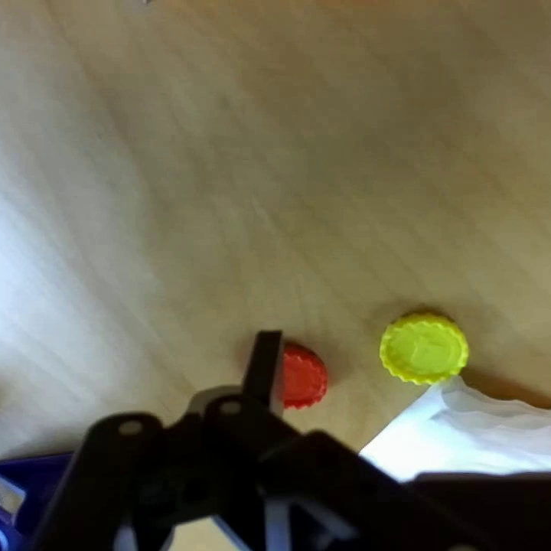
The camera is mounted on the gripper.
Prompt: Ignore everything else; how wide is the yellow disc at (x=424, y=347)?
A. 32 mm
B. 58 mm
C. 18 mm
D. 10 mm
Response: A

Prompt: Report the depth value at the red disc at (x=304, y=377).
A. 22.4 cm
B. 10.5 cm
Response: A

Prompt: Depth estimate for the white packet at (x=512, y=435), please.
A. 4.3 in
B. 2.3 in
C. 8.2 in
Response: C

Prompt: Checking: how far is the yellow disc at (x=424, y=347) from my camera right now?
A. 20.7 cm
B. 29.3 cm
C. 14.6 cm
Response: A

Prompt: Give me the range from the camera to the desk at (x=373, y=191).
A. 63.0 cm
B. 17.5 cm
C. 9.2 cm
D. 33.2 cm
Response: B

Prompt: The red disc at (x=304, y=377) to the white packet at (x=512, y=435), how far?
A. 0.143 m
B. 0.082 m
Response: B

